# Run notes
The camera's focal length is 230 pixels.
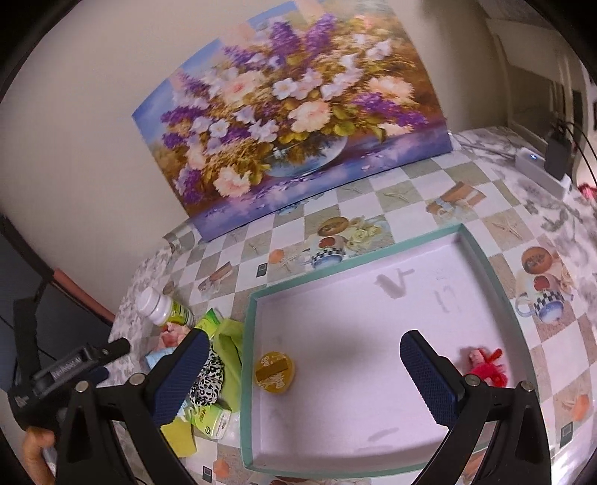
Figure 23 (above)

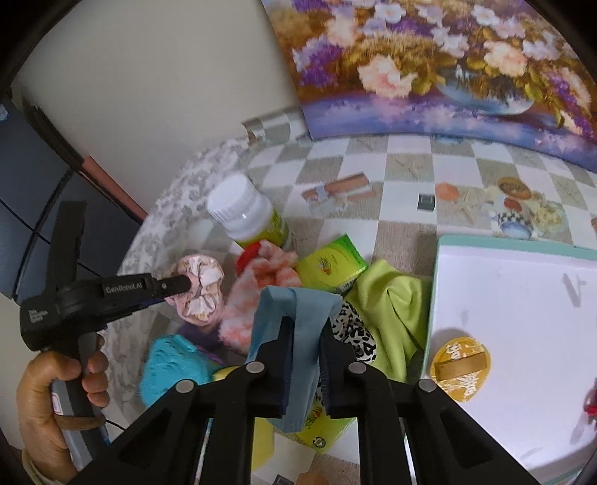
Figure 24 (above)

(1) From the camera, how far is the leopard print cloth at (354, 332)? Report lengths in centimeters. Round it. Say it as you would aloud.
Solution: Eighteen centimetres.
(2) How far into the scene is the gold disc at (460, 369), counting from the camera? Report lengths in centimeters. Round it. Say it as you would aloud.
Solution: Thirteen centimetres.
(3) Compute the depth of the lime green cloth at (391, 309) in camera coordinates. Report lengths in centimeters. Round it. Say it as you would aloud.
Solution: Seventeen centimetres.
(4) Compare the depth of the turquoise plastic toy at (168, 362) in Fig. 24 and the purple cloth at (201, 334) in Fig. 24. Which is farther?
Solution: The purple cloth.
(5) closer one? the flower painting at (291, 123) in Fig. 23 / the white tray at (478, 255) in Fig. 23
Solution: The white tray.
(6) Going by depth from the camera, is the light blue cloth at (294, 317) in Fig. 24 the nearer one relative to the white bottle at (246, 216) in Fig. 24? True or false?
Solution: True.
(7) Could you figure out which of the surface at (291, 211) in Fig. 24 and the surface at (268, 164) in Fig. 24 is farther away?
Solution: The surface at (268, 164) in Fig. 24.
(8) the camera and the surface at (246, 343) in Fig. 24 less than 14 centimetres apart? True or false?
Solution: False.
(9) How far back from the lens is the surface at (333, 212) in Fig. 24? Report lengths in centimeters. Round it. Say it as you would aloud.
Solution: Twenty-eight centimetres.
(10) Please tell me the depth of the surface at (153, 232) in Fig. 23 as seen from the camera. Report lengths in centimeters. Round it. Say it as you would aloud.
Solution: Sixty-seven centimetres.
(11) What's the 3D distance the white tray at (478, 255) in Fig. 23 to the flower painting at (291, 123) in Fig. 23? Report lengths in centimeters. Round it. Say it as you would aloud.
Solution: Thirty-six centimetres.
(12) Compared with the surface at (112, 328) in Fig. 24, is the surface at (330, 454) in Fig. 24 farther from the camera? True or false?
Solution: False.
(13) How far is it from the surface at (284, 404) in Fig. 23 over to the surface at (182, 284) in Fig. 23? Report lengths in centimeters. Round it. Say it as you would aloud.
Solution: Thirty-eight centimetres.
